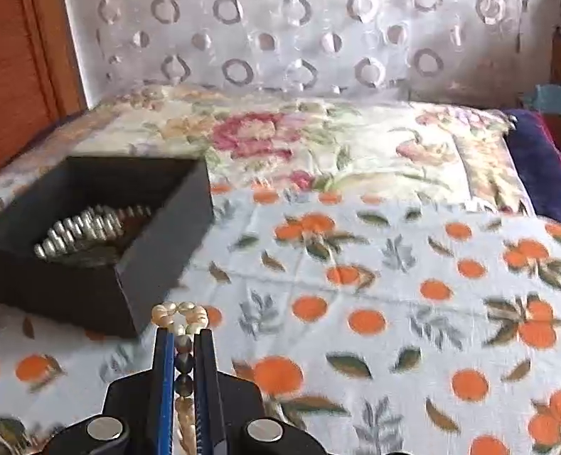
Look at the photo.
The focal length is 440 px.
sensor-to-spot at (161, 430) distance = 0.08 metres
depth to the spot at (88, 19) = 2.01 metres
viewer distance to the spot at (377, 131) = 1.16 metres
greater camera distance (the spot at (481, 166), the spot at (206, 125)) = the spot at (206, 125)
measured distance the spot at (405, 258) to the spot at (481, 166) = 0.84 metres
